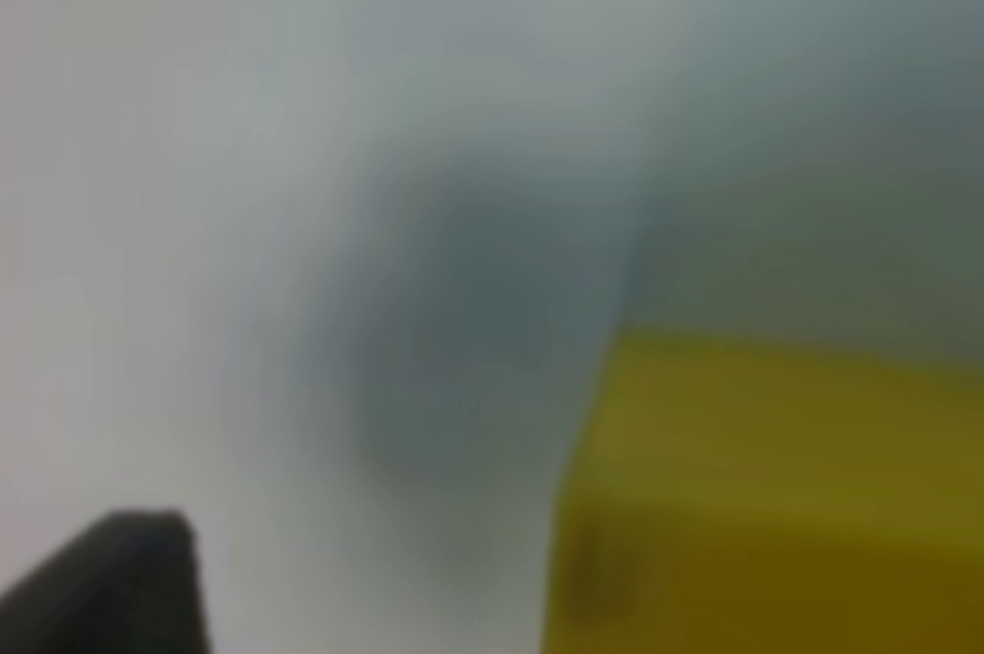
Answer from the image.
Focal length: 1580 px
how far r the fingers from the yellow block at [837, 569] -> approx. 1.3cm
